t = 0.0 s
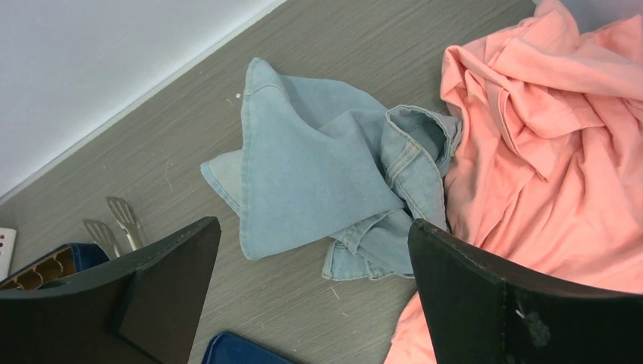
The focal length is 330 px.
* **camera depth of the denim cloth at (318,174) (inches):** 13.9
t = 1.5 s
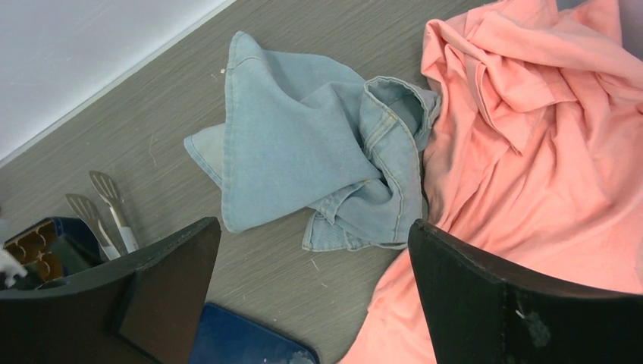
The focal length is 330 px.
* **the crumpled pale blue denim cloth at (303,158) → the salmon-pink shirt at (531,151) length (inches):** 9.6
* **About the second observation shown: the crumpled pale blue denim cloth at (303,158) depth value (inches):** 13.9
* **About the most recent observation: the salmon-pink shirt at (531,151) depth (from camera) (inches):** 13.7
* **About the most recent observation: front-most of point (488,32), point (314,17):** point (488,32)
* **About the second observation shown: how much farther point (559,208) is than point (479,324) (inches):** 9.6
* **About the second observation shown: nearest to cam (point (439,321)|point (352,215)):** point (439,321)
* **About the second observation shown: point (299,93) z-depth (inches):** 16.3
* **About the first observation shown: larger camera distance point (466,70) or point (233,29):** point (233,29)
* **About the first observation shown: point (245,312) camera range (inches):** 16.9
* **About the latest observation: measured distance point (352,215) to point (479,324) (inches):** 9.7
